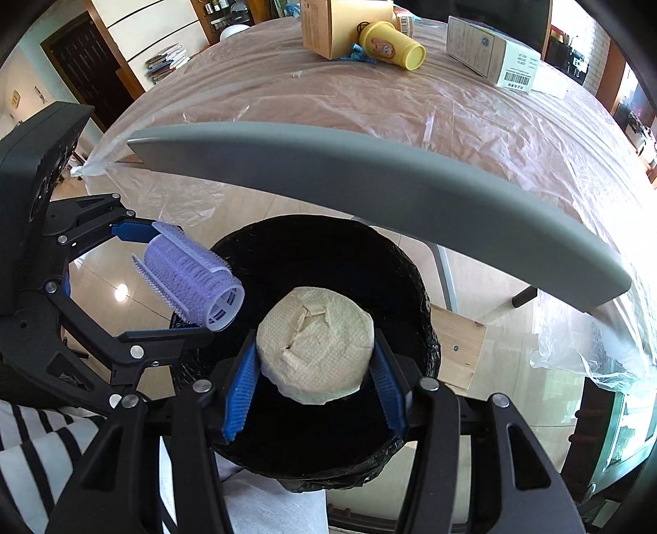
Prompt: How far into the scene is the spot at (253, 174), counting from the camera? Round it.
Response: approximately 11 centimeters

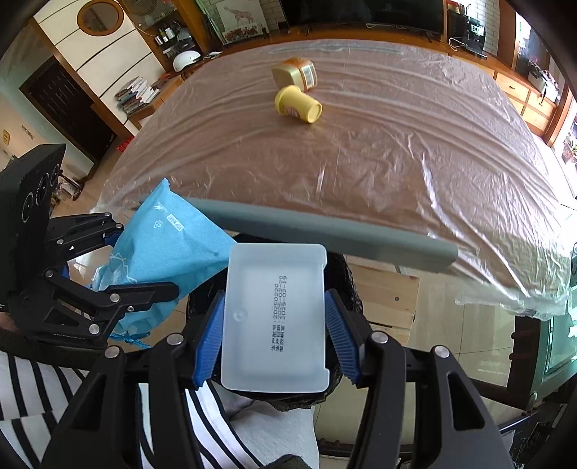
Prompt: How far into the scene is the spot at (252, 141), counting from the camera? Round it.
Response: approximately 21 centimeters

